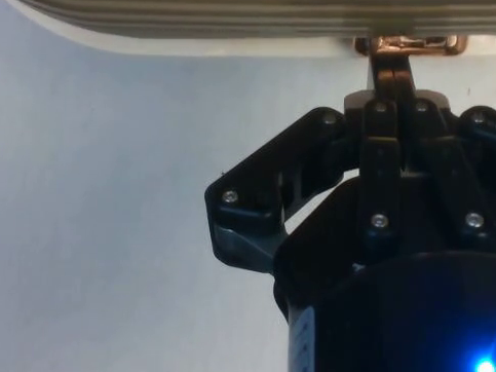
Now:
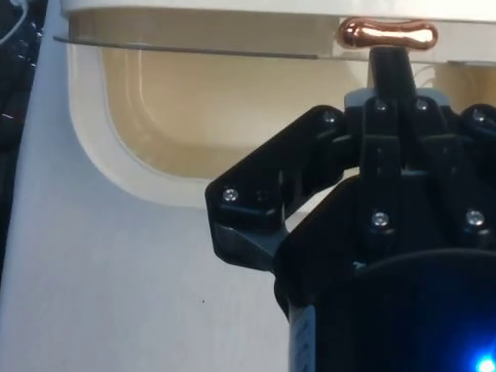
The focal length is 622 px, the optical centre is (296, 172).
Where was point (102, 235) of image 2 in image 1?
[73, 89]
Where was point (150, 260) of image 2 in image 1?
[142, 120]
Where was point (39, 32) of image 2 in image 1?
out of view
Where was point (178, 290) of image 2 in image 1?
[183, 158]
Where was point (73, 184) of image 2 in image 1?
[22, 18]
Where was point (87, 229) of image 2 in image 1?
[53, 81]
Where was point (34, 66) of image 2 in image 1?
out of view
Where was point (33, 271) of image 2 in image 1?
out of view
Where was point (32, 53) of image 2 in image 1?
out of view
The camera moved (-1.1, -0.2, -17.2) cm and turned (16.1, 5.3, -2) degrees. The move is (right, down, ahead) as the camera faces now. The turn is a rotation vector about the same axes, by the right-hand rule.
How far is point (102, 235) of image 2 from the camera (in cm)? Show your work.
Same point in image 1: (73, 89)
Lens distortion: small
Without the rotation = (73, 89) rotated by (-16.1, -5.3, 2) degrees = (5, 256)
Parallax in x = 5 - 102 = -97 px
Pixels from centre = 5 - 296 = -291 px
Depth = (focal length * move right - pixels from centre * move ahead) / parallax = (622 * (-1.1) - (-291) * (-17.2)) / (-97) = (-684.2 - 5005.2) / (-97) = -5689.4 / (-97) = 58.7 cm
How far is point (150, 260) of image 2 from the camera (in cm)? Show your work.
Same point in image 1: (142, 120)
Lens distortion: small
Without the rotation = (142, 120) rotated by (-16.1, -5.3, 2) degrees = (75, 291)
Parallax in x = 75 - 150 = -75 px
Pixels from centre = 75 - 296 = -221 px
Depth = (focal length * move right - pixels from centre * move ahead) / parallax = (622 * (-1.1) - (-221) * (-17.2)) / (-75) = (-684.2 - 3801.2) / (-75) = -4485.4 / (-75) = 59.8 cm
